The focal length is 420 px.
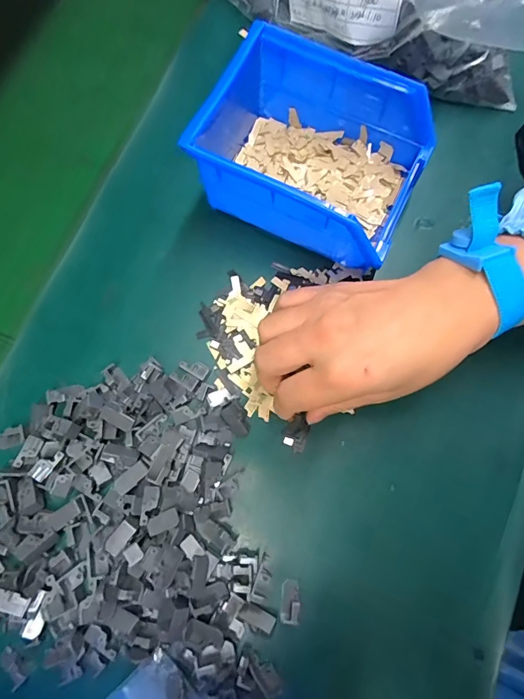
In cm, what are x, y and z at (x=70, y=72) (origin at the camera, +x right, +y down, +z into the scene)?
(-15.8, -22.9, 34.4)

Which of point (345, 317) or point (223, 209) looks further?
point (223, 209)

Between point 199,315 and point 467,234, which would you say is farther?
point 199,315

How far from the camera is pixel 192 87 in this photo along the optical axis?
342 mm

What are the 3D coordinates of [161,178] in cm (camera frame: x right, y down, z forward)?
(-7.8, -13.1, 32.0)

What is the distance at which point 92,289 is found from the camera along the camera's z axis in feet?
0.967

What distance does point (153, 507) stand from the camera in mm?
243

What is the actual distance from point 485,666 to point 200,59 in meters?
0.474

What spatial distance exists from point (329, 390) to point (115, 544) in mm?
153

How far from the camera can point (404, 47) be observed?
1.021 feet

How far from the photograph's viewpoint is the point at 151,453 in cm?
25.9

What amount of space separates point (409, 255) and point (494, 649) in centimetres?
26.1

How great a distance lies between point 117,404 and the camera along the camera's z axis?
263mm

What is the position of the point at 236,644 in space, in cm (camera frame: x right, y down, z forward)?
(-1.5, 17.0, 23.9)

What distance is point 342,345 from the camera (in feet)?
0.695

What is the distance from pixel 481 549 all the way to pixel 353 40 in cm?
36.7

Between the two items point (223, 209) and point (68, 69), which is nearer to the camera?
point (223, 209)

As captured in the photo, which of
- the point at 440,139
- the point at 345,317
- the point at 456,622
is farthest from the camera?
the point at 440,139

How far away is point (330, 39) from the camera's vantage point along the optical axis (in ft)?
1.067

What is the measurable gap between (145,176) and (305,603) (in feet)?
1.040

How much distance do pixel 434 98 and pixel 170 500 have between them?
1.189 ft

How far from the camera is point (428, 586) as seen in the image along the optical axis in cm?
25.7

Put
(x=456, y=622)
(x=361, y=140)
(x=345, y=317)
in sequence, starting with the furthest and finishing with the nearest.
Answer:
(x=361, y=140) → (x=456, y=622) → (x=345, y=317)
